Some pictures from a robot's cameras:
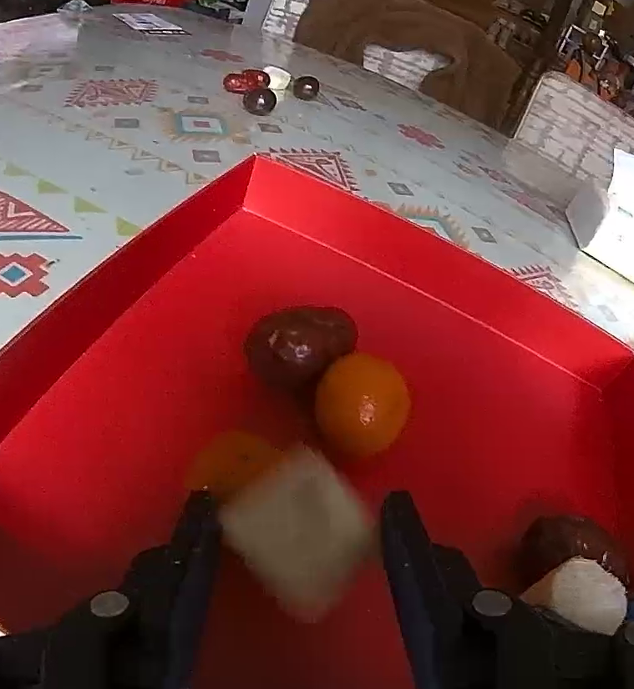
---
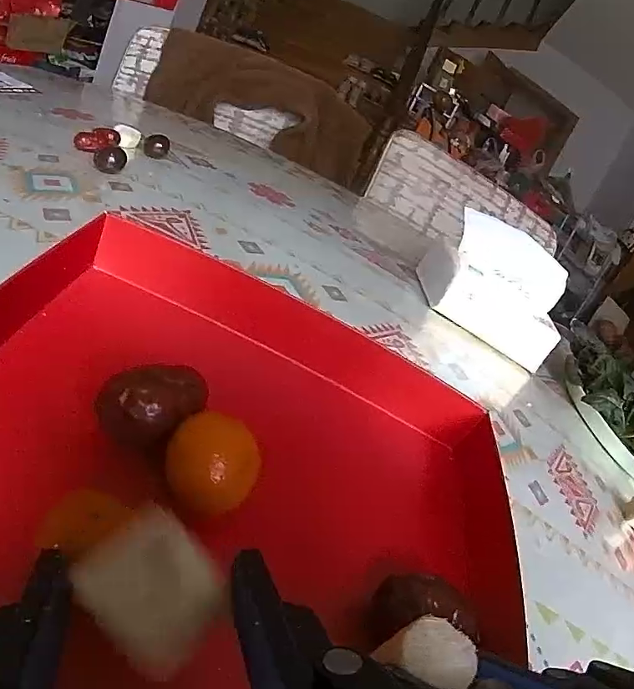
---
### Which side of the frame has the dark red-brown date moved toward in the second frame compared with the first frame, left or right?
left

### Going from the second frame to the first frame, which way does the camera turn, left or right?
left

